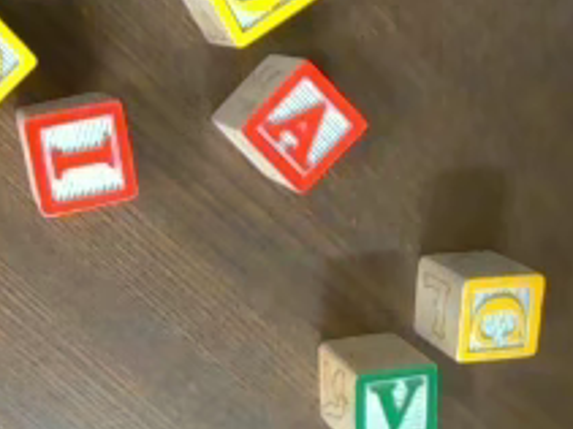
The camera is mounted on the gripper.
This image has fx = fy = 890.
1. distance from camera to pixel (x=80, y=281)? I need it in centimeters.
It's roughly 29.3 cm from the lens.
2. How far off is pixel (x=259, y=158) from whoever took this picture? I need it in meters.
Estimated at 0.285 m.
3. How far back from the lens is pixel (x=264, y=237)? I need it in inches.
12.4 in or so.
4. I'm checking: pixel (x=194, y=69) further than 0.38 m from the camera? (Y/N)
N
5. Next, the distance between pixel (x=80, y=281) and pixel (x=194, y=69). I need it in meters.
approx 0.080 m
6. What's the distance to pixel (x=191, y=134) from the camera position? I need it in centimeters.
29.6 cm.
